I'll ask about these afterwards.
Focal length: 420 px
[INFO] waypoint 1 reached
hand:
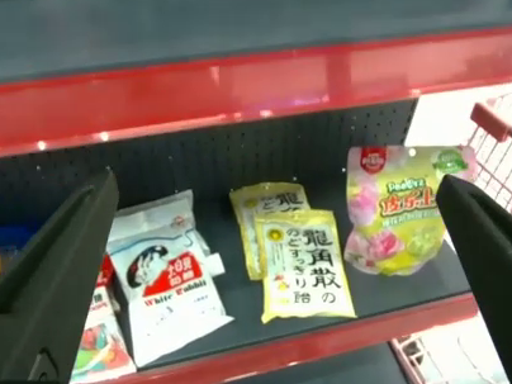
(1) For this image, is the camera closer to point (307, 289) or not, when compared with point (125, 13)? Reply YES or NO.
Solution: NO
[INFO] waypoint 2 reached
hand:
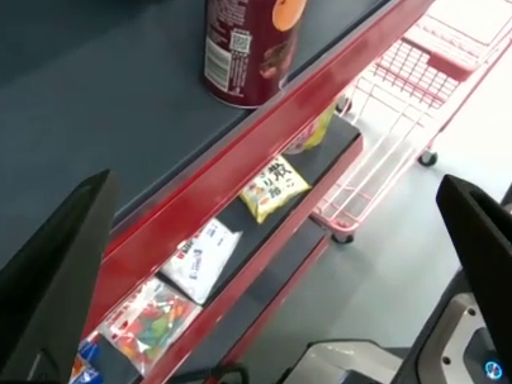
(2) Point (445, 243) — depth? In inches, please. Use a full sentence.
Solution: The distance from the camera to point (445, 243) comes out to 57 inches.
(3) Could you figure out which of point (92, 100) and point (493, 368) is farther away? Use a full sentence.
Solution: In terms of distance to the camera, between point (92, 100) and point (493, 368) the larger belongs to point (493, 368).
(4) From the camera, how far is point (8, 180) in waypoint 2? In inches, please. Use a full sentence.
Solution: Looking through the camera, point (8, 180) in waypoint 2 is about 10 inches away.
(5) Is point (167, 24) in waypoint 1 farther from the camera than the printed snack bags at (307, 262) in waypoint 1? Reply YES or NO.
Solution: NO
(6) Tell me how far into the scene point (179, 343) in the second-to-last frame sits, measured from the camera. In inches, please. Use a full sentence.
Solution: The depth of point (179, 343) in the second-to-last frame is 21 inches.
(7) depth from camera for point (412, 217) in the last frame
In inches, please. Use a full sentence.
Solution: Point (412, 217) in the last frame sits 58 inches from the camera.
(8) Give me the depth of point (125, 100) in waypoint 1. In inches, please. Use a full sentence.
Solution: Point (125, 100) in waypoint 1 has a depth from the camera of 10 inches.
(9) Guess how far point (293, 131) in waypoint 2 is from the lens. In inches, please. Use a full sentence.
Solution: The image puts point (293, 131) in waypoint 2 at a depth of 14 inches.
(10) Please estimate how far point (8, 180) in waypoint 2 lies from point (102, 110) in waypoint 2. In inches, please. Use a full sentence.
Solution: The straight-line distance between point (8, 180) in waypoint 2 and point (102, 110) in waypoint 2 is 3 inches.
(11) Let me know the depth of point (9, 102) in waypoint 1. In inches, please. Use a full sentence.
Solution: Measured from the camera, point (9, 102) in waypoint 1 is 9 inches away.
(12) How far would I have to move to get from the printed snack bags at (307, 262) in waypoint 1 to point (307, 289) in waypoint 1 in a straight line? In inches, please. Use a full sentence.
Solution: In the real scene, the printed snack bags at (307, 262) in waypoint 1 and point (307, 289) in waypoint 1 are separated by 2 inches, point to point.
